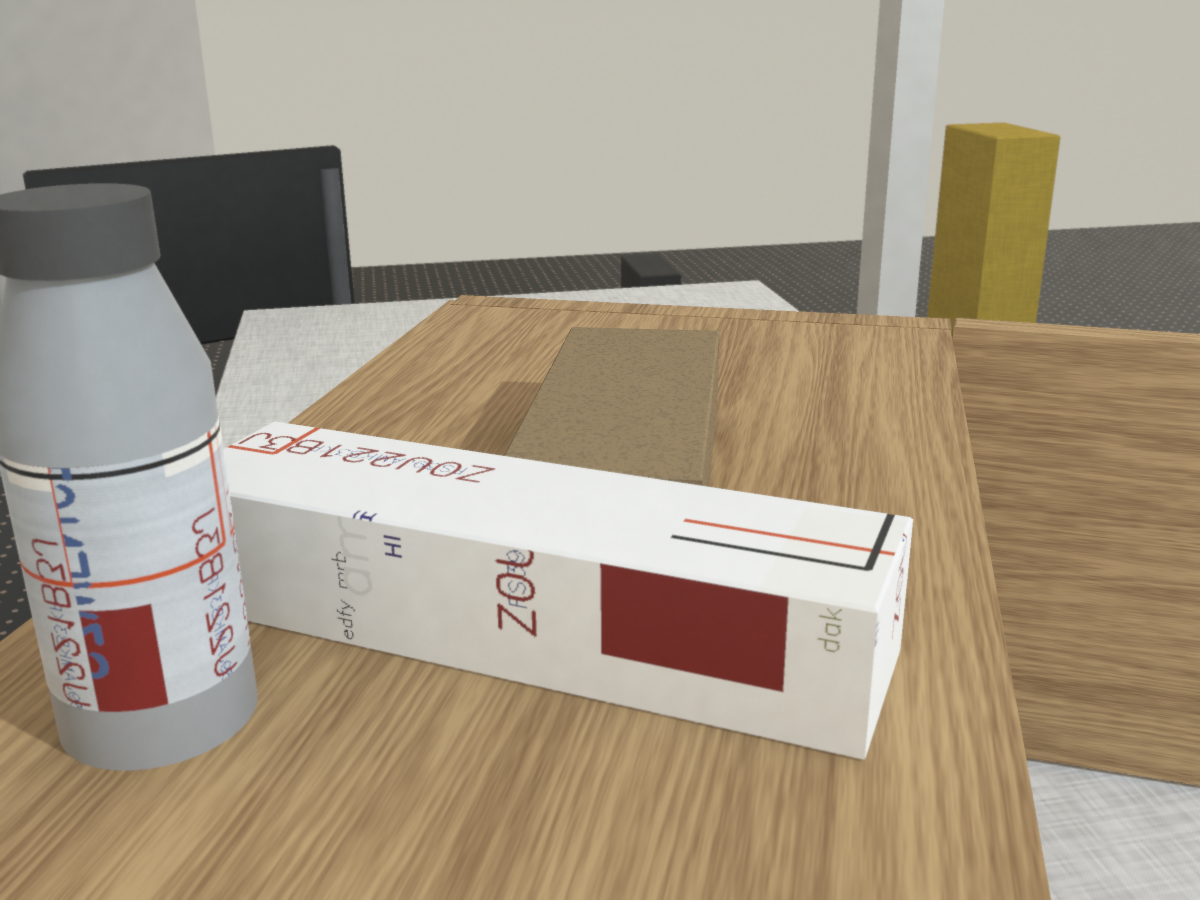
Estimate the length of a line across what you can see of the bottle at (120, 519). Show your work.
Actual size ≈ 12.3 cm
Endpoints: (73, 184), (155, 767)
Size in the image = √((155 - 73)² + (767 - 184)²) = 589 px
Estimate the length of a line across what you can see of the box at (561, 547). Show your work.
Actual size ≈ 5.8 cm
Endpoints: (541, 687), (574, 467)
Size in the image = √((574 - 541)² + (687 - 467)²) = 222 px
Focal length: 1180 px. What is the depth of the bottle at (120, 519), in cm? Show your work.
Distance from the camera = focal length × actual size / size in the image = 1180 × 12.3 / 589 = 24.6 cm
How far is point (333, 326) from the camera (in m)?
1.437
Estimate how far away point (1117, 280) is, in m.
4.362
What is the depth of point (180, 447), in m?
0.237
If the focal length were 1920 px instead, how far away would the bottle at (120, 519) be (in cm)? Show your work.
Distance from the camera = focal length × actual size / size in the image = 1920 × 12.3 / 589 = 40.1 cm
